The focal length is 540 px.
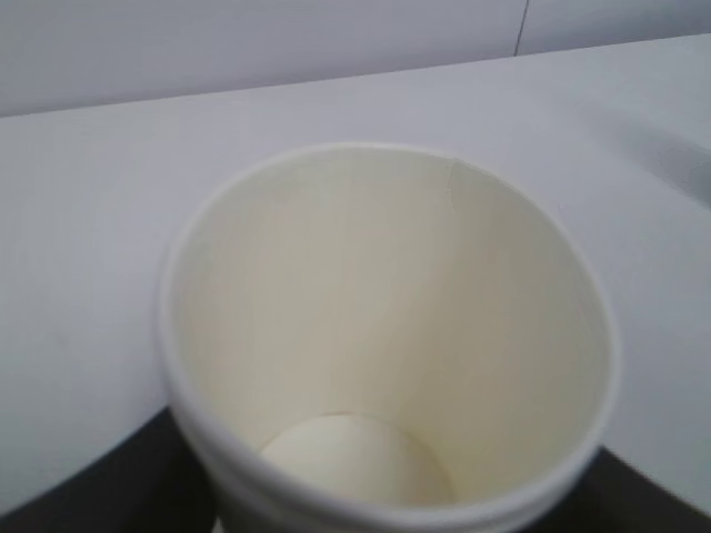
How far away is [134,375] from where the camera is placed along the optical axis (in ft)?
0.526

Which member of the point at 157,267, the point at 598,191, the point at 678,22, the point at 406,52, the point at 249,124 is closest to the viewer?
the point at 157,267

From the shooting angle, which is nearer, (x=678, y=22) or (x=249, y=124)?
(x=249, y=124)

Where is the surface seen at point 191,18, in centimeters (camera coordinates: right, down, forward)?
(-9.5, -13.4, 32.0)

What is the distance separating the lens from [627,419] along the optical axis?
16.2cm

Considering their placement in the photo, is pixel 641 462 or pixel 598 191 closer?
pixel 641 462

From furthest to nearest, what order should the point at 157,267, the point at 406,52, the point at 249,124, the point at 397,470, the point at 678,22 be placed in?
the point at 678,22 > the point at 406,52 > the point at 249,124 > the point at 157,267 > the point at 397,470

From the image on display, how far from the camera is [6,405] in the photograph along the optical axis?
0.149 m

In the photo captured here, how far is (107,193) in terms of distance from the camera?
0.780 ft

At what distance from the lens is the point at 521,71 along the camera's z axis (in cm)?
42.3

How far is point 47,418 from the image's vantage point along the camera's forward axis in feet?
0.482

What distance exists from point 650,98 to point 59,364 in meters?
0.404

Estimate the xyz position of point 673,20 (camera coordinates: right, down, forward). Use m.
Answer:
(0.318, -0.228, 0.552)

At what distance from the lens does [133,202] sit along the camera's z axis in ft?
0.767

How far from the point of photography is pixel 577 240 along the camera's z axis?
238 mm

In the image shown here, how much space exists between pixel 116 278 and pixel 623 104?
0.345 m

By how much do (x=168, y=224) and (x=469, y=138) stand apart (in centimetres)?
17.8

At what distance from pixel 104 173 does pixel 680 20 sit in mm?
573

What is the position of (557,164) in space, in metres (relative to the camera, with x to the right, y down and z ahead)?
(0.109, -0.045, 0.297)

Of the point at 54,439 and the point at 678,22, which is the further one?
the point at 678,22

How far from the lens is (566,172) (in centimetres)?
29.1

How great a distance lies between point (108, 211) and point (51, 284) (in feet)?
0.155

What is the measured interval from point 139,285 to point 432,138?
7.30 inches
